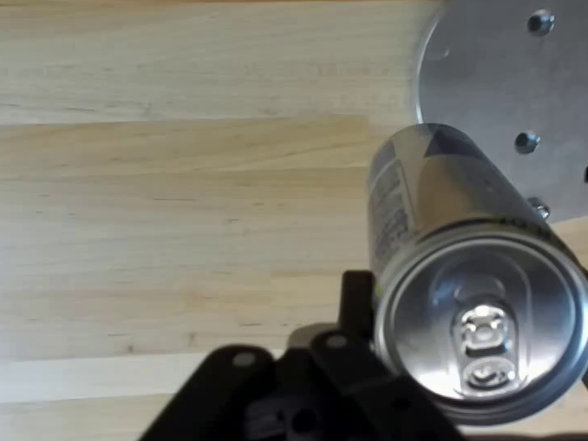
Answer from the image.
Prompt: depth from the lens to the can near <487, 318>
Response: 5.4 in.

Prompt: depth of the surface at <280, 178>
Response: 15.6 in.

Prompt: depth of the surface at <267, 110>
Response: 15.0 in.

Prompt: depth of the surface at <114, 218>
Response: 16.0 in.

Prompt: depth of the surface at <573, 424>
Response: 17.8 in.

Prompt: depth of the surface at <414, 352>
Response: 5.6 in.

